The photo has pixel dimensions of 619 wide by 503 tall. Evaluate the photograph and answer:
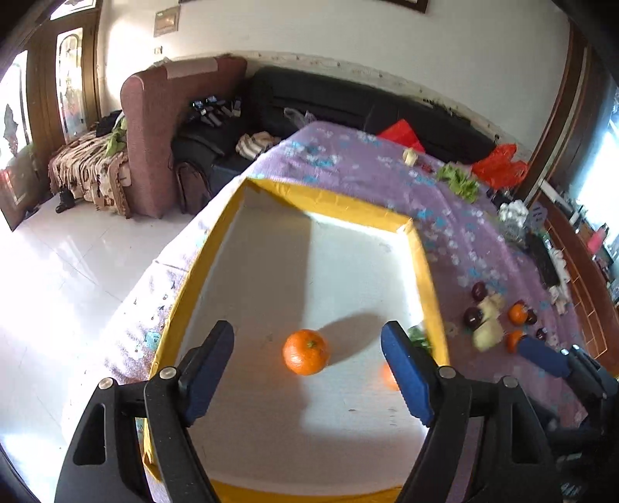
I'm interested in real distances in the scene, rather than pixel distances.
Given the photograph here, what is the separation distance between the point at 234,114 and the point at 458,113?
1.547 m

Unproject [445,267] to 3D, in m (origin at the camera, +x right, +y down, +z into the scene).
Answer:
(0.208, 0.011, 0.317)

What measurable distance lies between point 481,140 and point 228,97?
175.4 centimetres

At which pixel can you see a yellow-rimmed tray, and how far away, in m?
(321,197), 0.299 m

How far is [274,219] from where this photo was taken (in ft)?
0.969

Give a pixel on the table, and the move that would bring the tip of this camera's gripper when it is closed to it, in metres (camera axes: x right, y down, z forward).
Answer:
(348, 163), offset (0.088, -0.245, 0.348)

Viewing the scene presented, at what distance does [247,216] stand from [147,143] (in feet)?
3.522

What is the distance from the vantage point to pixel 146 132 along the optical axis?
83.4cm

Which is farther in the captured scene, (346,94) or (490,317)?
(346,94)

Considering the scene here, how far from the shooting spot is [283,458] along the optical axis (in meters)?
0.135

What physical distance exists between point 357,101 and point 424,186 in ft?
3.592

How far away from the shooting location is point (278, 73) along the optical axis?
118.1 cm

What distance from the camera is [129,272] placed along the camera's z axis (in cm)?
101.3

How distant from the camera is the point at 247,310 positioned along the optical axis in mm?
213

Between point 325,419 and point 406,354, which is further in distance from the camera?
point 325,419

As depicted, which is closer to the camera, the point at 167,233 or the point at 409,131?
the point at 409,131

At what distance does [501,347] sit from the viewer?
23.7 cm

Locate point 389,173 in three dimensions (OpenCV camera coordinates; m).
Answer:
(0.180, -0.194, 0.486)

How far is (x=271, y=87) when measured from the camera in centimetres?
123.8
